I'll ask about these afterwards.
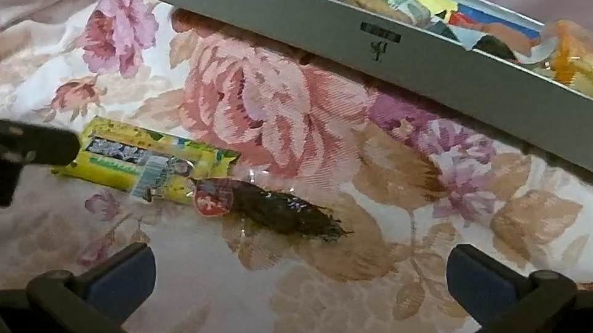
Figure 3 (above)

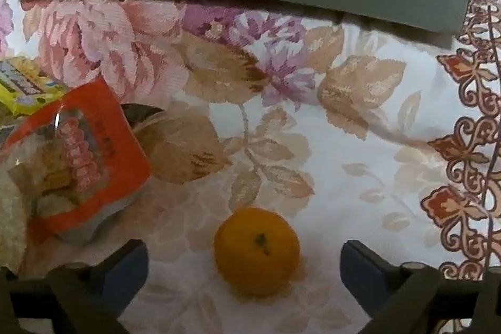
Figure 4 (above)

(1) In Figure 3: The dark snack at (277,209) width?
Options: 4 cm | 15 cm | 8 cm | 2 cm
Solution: 2 cm
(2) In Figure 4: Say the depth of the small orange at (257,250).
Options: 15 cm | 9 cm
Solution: 15 cm
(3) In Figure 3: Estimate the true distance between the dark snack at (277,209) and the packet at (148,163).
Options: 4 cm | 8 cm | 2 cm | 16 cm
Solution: 8 cm
